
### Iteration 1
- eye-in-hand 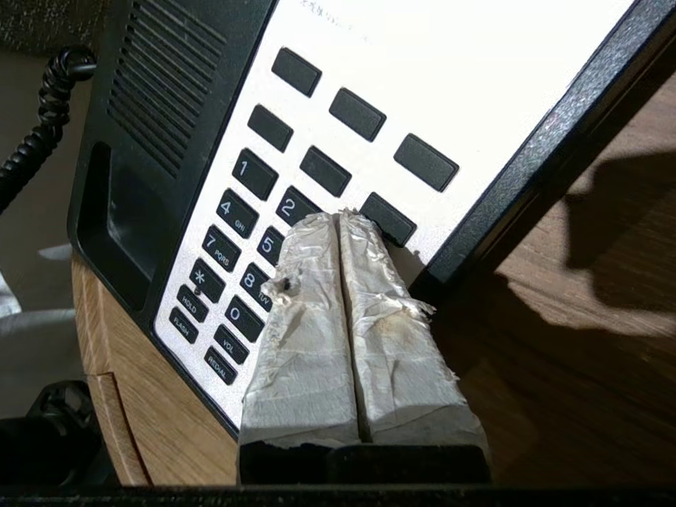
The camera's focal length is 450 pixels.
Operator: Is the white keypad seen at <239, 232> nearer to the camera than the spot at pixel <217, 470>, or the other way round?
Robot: The white keypad seen at <239, 232>
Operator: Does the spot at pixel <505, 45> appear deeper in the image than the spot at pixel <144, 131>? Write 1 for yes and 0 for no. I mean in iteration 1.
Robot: 0
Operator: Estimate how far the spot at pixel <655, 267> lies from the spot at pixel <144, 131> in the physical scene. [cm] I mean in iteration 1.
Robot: 17.2 centimeters

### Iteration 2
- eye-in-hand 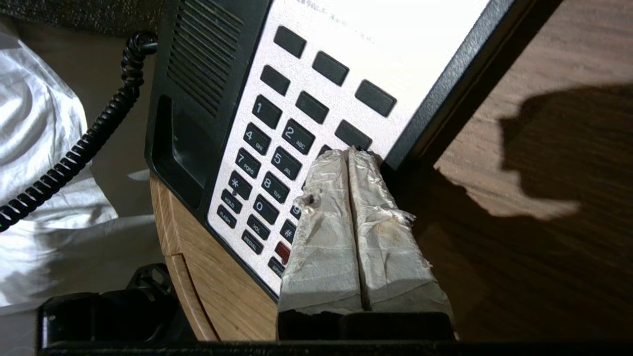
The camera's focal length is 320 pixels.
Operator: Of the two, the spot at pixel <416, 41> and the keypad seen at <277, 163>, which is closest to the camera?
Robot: The spot at pixel <416, 41>

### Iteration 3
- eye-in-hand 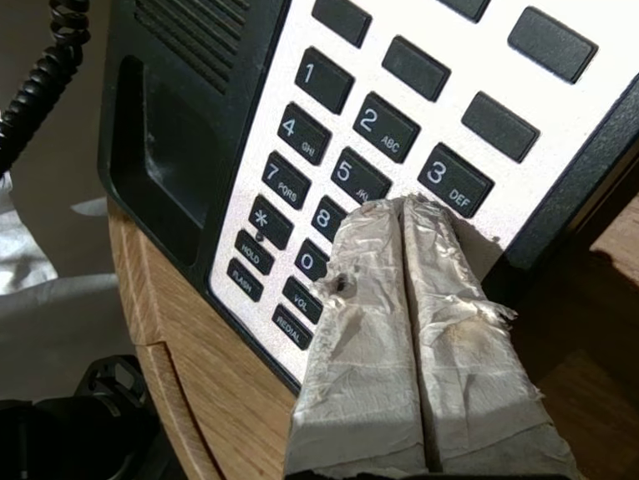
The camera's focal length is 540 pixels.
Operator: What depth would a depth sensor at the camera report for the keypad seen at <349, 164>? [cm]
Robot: 13.5 centimeters

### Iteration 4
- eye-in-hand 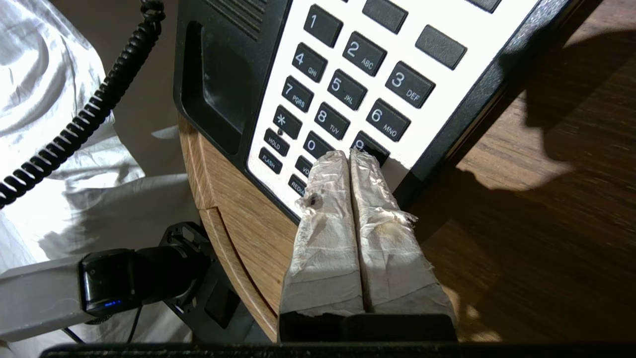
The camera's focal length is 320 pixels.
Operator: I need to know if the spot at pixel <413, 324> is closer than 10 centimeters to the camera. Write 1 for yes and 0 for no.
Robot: 1
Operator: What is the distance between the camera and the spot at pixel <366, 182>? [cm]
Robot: 10.2 centimeters

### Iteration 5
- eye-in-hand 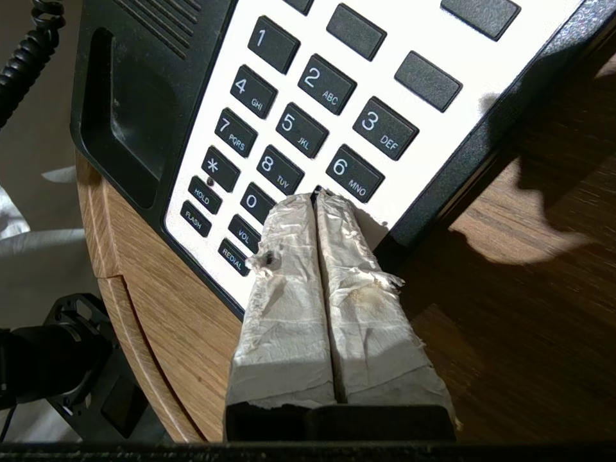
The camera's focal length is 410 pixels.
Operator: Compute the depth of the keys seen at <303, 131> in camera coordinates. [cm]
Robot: 12.2 centimeters
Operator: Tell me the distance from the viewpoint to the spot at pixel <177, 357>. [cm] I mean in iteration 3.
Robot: 25.0 centimeters
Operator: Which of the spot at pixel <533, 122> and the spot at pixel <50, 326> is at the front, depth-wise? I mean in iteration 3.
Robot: The spot at pixel <533, 122>
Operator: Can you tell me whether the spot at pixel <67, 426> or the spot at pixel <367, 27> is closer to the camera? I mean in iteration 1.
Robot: The spot at pixel <367, 27>
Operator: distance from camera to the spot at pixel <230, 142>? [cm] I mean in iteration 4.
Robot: 18.7 centimeters
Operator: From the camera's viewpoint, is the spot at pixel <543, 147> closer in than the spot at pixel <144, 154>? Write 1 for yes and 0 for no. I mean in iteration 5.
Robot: 1
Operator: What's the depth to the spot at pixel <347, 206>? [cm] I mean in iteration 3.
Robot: 13.9 centimeters
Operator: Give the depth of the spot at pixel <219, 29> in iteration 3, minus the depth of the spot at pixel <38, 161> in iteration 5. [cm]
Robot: -35.7 centimeters
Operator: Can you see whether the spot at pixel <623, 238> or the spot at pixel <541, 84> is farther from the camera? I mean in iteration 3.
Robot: The spot at pixel <623, 238>
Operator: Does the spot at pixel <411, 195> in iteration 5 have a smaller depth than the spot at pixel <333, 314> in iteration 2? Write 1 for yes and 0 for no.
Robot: 0
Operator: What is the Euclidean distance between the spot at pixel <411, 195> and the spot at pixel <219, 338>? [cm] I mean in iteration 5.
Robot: 13.0 centimeters
